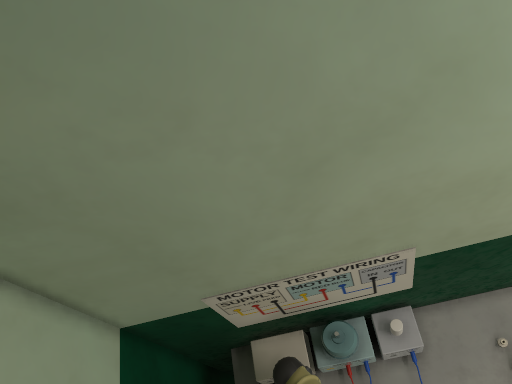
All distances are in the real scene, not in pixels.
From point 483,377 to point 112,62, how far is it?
1345mm

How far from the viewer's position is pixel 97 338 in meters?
1.075

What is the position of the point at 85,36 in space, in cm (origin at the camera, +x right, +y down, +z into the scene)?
(-15.6, -14.3, 42.4)

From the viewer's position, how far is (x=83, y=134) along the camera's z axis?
537 millimetres

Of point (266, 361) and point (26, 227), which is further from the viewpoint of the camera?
point (266, 361)

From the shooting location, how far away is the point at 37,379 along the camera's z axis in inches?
33.52

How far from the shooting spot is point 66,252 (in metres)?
0.782

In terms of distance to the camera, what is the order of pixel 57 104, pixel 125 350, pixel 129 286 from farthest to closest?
pixel 125 350 → pixel 129 286 → pixel 57 104

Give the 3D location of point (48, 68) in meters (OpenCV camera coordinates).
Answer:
(-0.201, -0.120, 0.449)

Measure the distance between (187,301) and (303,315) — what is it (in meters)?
0.408

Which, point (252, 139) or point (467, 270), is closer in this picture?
point (252, 139)

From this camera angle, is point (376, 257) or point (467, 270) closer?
point (376, 257)

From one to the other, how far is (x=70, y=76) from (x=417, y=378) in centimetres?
130.1

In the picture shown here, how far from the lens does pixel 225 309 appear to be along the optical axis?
3.839ft

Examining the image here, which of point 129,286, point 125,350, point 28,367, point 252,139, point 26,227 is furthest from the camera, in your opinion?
point 125,350

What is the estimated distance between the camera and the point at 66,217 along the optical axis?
0.687m

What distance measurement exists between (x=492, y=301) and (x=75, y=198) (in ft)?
4.185

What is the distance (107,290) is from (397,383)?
2.996 ft

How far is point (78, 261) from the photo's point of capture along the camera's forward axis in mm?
818

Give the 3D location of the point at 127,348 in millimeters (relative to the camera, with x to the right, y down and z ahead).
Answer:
(-332, 404, 1195)

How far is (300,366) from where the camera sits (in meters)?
1.163

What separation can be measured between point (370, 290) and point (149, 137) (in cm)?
85.4

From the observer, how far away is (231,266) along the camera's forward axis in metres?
0.946
